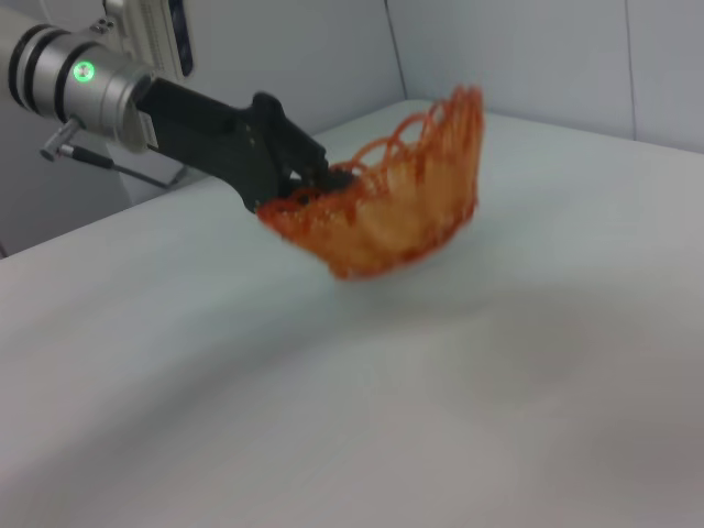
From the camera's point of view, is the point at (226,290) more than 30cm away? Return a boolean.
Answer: true
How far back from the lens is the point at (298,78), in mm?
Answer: 840mm
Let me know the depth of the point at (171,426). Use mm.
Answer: 393mm
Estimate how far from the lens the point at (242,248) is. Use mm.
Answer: 599mm
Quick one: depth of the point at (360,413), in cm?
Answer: 35.9cm
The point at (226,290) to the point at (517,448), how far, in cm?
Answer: 29.3cm
